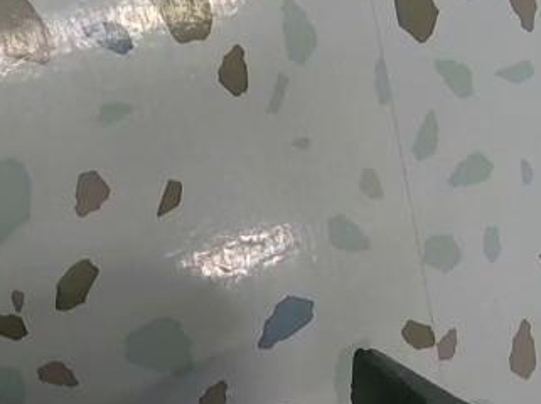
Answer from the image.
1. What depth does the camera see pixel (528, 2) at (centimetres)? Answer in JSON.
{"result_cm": 21.7}
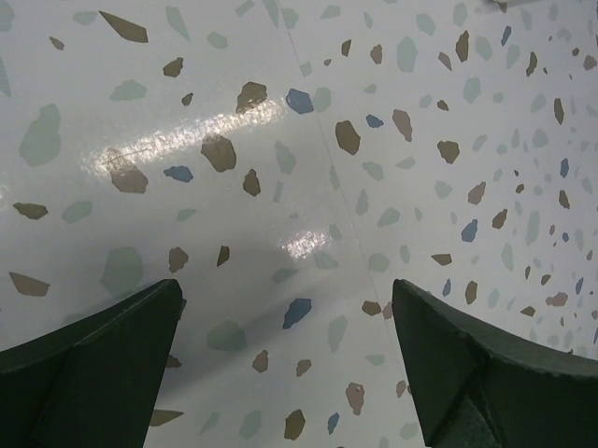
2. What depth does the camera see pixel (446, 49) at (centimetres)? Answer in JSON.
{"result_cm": 22.6}
